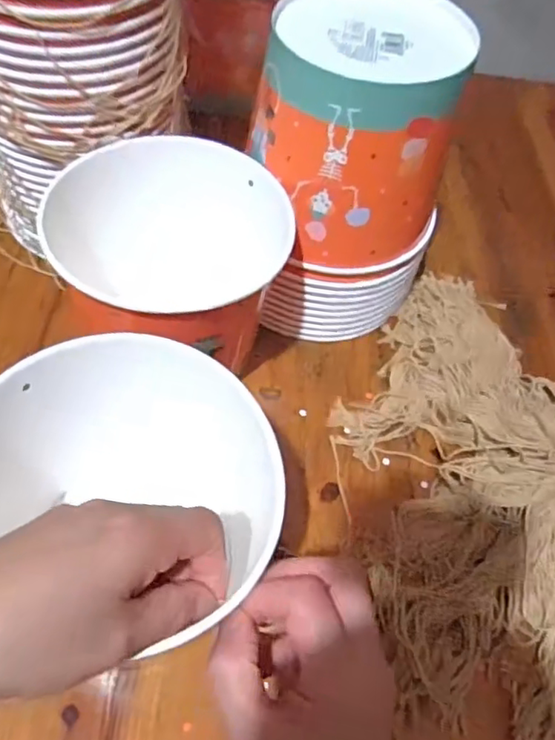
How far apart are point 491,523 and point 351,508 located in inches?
3.64

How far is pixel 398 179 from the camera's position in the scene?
405 mm

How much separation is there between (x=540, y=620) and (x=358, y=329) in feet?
0.84

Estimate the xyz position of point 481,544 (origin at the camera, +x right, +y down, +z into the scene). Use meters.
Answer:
(0.135, 0.117, 0.402)

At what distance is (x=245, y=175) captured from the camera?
43.7cm

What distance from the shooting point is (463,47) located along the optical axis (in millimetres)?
398

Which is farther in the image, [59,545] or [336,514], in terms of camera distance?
[336,514]

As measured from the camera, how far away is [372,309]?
51.1 centimetres

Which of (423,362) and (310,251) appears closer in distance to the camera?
(310,251)

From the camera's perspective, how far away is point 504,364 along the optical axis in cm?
50.9

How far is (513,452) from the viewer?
17.07 inches

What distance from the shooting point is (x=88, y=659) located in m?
0.20

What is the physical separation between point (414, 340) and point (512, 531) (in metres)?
0.18

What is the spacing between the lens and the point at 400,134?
15.11 inches

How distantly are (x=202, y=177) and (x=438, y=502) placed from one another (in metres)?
0.29

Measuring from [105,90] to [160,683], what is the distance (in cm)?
38.8

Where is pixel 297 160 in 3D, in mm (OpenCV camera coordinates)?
(12, -139, 404)

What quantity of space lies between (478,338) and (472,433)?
0.10 metres

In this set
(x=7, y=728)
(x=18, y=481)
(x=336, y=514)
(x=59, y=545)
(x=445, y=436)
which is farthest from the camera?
(x=445, y=436)

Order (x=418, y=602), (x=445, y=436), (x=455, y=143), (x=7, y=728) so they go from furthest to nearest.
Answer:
(x=455, y=143) → (x=445, y=436) → (x=418, y=602) → (x=7, y=728)

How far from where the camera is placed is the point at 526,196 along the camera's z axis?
67.4 centimetres

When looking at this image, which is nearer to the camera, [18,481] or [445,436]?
[18,481]

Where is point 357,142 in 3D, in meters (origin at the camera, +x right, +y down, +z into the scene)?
(0.048, -0.141, 0.382)
